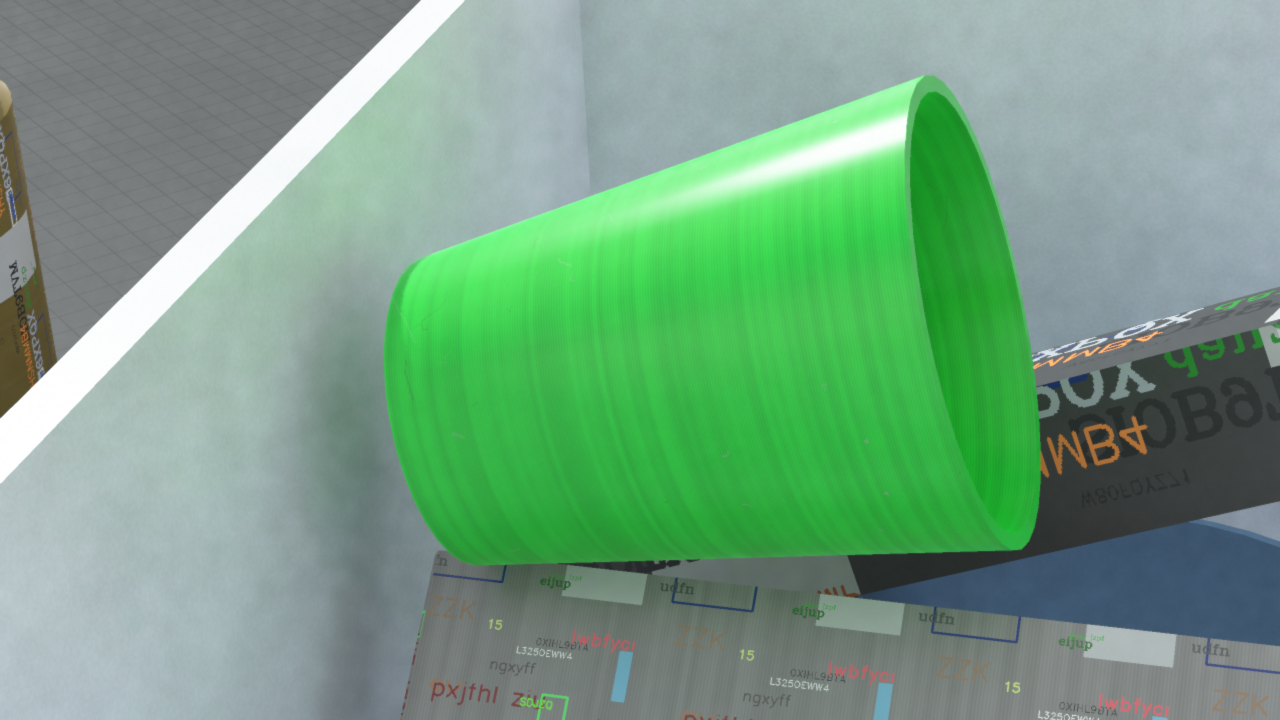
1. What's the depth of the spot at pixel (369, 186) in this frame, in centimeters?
Around 50.1 centimeters
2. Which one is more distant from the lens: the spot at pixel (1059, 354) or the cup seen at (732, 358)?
The spot at pixel (1059, 354)
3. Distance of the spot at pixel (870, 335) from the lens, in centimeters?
Around 42.0 centimeters
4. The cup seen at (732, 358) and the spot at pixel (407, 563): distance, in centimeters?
Around 13.6 centimeters
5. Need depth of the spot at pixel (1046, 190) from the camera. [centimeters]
Around 61.6 centimeters
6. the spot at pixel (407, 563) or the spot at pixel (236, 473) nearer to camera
The spot at pixel (236, 473)
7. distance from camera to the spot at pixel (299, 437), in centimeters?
Around 47.8 centimeters
